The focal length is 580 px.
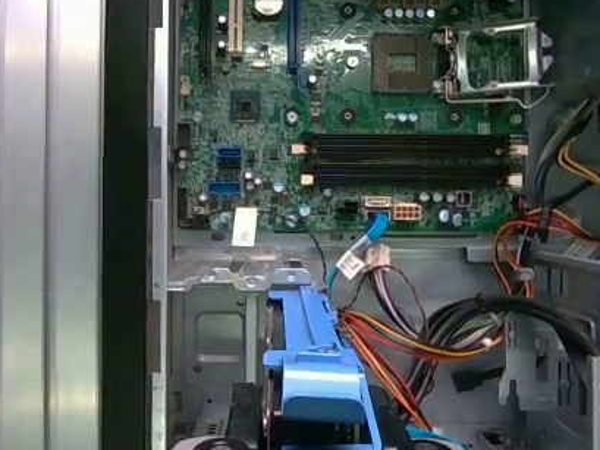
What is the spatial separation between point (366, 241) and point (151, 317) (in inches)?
5.93

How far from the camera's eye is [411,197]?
0.405m

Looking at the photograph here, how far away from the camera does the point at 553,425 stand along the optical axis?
381 mm

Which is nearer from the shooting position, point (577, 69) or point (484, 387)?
point (577, 69)

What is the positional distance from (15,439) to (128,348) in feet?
0.784

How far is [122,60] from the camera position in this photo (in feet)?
0.798

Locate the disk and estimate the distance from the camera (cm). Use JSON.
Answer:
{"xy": [319, 393], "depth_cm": 12.4}

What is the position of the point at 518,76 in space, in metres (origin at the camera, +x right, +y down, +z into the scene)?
(0.153, -0.104, 0.407)

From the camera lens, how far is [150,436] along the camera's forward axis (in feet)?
0.836

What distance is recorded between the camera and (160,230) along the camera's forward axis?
0.833ft

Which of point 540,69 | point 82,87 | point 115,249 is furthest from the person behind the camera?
point 82,87

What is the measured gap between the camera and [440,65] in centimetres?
40.5

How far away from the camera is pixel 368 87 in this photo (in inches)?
15.92

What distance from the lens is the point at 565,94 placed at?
39.0 centimetres

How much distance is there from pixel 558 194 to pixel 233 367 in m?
0.264

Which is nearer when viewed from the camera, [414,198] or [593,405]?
[593,405]

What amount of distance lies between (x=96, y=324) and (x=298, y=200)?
0.567 feet

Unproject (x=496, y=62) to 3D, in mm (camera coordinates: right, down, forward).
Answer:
(138, -115, 407)
